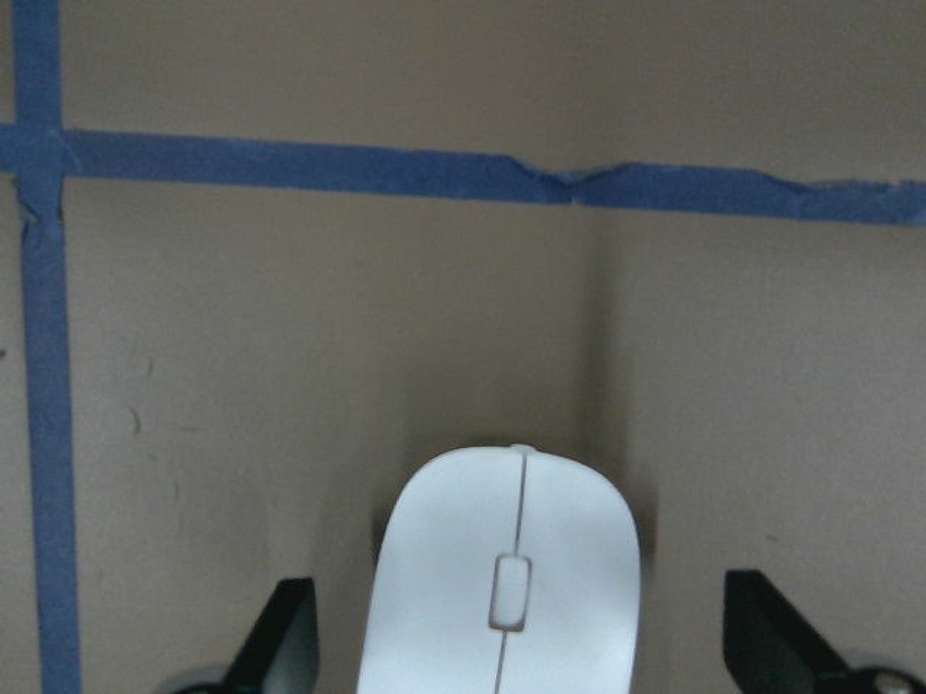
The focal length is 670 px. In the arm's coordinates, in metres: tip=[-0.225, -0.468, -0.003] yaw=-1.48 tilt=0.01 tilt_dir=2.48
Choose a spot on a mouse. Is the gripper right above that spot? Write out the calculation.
Mouse: at (507, 581)
Where the gripper would land: (517, 593)
Offset right in the image ≈ -0.003 m
Offset up in the image ≈ 0.012 m
Image right, in the arm's axes = (cos(yaw), sin(yaw)) = (cos(-1.48), sin(-1.48)) = (0.091, -0.996)
Image up, in the arm's axes = (-sin(yaw), cos(yaw)) = (0.996, 0.091)
Move = offset right × image right + offset up × image up = -0.003 × (0.091, -0.996) + 0.012 × (0.996, 0.091) = (0.012, 0.004) m
New position = tip + move = (-0.225, -0.468) + (0.012, 0.004) = (-0.213, -0.464) m
Length of the move = √(0.012² + 0.004²) = 0.013 m
Lined up (within 0.02 m)? 0.013 < 0.02, so yes
